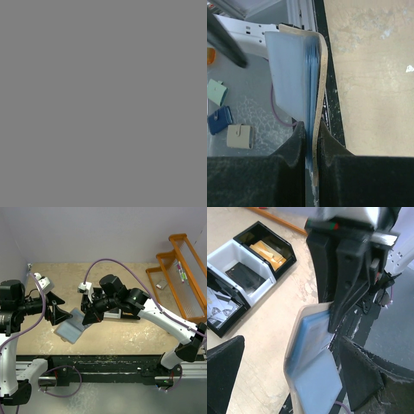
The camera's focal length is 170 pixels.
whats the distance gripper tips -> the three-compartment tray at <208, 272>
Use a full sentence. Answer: The distance separating the three-compartment tray at <208, 272> from the fingertips is 41.7 centimetres.
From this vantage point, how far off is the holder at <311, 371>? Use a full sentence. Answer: The distance between the lens and the holder at <311, 371> is 20.3 centimetres.
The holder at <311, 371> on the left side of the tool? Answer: No.
